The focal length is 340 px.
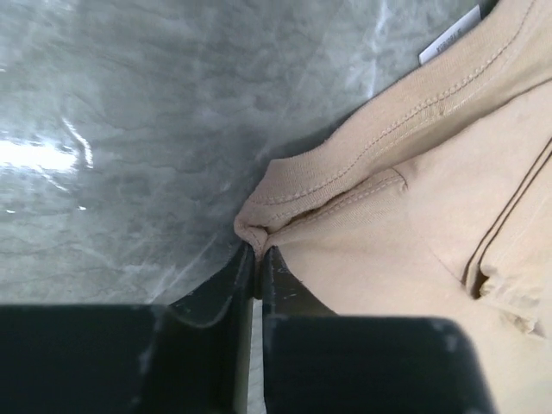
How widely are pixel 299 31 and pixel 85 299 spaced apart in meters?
0.133

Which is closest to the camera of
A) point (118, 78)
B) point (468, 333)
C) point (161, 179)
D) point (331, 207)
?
point (118, 78)

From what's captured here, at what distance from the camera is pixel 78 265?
129 millimetres

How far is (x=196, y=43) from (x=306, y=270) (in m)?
0.112

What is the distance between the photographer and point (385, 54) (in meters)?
0.130

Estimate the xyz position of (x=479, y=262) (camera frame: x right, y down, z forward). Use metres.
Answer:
(0.131, 0.034, 0.214)

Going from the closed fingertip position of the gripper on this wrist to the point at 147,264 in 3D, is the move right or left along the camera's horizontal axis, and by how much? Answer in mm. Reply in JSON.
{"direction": "left", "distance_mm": 47}

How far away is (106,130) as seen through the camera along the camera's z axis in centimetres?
11.0

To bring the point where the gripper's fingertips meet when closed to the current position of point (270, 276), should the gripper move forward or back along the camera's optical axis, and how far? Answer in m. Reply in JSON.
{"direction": "back", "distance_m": 0.048}

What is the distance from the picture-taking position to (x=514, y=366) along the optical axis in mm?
312

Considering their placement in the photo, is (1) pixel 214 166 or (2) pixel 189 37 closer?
(2) pixel 189 37

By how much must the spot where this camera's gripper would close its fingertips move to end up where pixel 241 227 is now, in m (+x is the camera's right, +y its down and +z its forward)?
(-0.008, -0.010, -0.005)

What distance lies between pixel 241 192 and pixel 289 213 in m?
0.024

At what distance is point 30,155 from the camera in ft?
0.348

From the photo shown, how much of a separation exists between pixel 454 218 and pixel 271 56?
0.137m

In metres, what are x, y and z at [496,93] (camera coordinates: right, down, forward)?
(0.103, -0.054, 0.155)

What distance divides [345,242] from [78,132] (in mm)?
123

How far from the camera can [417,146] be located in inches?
6.12

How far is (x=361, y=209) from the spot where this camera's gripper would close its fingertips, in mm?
50

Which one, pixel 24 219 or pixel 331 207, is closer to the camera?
pixel 24 219

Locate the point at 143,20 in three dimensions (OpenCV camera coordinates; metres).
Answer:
(-0.039, -0.056, 0.099)

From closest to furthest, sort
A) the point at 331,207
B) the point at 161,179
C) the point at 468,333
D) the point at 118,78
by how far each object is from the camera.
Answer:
the point at 118,78 → the point at 161,179 → the point at 331,207 → the point at 468,333

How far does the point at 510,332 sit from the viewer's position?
0.276m

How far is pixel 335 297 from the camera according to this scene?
0.186m

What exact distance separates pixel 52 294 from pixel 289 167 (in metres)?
0.107

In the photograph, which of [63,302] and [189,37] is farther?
[63,302]

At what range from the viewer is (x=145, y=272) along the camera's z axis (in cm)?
14.1
